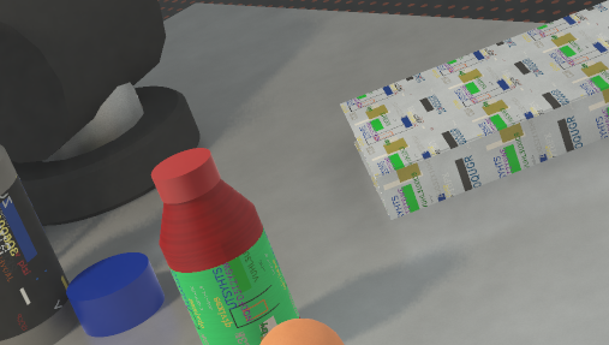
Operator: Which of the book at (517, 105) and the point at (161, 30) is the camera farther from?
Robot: The point at (161, 30)
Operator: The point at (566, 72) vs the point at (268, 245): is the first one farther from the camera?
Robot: Yes
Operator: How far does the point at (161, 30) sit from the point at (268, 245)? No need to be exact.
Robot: About 0.35 metres
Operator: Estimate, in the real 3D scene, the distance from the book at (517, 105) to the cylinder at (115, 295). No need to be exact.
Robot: About 0.25 metres
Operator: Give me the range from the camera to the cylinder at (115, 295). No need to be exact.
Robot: About 0.82 metres
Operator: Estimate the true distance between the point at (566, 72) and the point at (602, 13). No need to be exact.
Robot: About 0.08 metres
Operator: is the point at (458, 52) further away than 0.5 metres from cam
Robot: Yes
